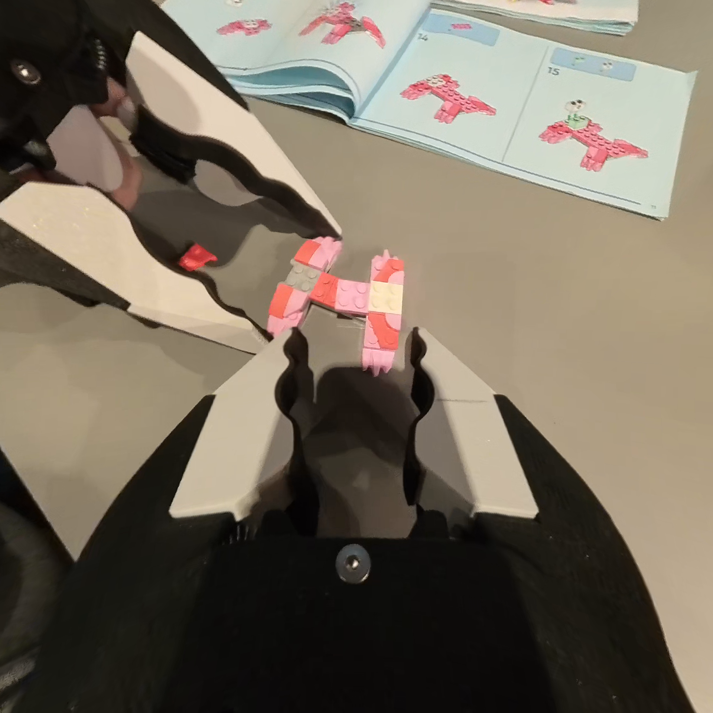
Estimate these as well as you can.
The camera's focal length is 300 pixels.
Input: The spot at pixel 223,371 is how far from the camera? Reply in plain English.
Output: Somewhere near 15.5 cm.
Input: Give the depth of the open light-blue instruction booklet at 513,100 relative to the camera. Reply in plain English.
Output: Approximately 19.8 cm.
Input: What's the 3D distance the open light-blue instruction booklet at 513,100 to the spot at pixel 636,488? Reply in plain English.
Output: Somewhere around 23.9 cm.
Input: Could you estimate how far the spot at pixel 636,488 is from the camera? Reply in plain English.
Output: Around 13.3 cm.
Input: Given the spot at pixel 524,364 and the spot at pixel 149,311, return the one farther from the camera. Reply in plain English.
Output: The spot at pixel 524,364 is further.
Input: Which of the spot at pixel 83,165 or the spot at pixel 499,279 is the shorter distance from the camera? Reply in plain English.
Output: It looks like the spot at pixel 83,165 is nearer.
Input: Between the spot at pixel 149,311 and the spot at pixel 316,507, how far is it? Reply in plain English.
Output: ~10.7 cm
Input: For this image, determine the depth of the spot at pixel 316,507. Reply in plain English.
Output: The camera is 13.6 cm from the spot at pixel 316,507.
